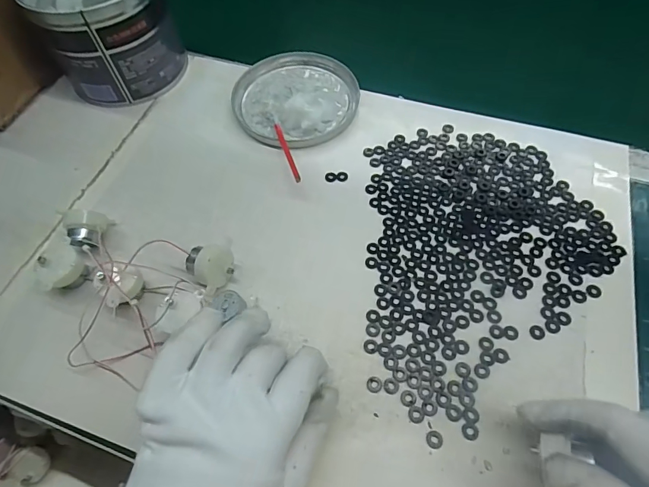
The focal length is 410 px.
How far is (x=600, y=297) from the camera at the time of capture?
1.014 ft

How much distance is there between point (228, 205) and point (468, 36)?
2.781 ft

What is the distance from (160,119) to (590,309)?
1.411ft

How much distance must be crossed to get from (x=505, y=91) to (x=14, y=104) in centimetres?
96.2

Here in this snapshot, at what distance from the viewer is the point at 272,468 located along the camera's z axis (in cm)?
20.9

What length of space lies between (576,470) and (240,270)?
25.3 cm

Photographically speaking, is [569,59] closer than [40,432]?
No

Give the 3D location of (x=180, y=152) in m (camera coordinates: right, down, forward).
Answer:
(-0.142, -0.090, 0.398)

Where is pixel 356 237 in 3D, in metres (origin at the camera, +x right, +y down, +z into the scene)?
(0.027, -0.005, 0.344)

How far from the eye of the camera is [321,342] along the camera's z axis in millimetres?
301

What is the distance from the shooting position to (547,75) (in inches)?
35.95

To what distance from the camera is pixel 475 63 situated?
3.194ft

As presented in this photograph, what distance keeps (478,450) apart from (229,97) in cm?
38.9

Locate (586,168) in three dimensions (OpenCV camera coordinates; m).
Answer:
(0.239, -0.068, 0.369)

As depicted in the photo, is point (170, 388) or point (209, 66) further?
point (209, 66)

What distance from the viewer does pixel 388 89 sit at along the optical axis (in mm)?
1039

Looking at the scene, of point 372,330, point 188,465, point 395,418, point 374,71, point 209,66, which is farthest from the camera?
point 374,71

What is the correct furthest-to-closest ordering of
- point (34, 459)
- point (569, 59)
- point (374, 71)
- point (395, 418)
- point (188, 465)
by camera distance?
point (374, 71) → point (569, 59) → point (34, 459) → point (395, 418) → point (188, 465)

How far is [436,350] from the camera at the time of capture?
29.4cm

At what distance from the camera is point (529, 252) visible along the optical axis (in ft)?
1.09

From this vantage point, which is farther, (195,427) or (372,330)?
(372,330)

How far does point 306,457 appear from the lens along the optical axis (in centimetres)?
23.2

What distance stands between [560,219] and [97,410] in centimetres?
40.9
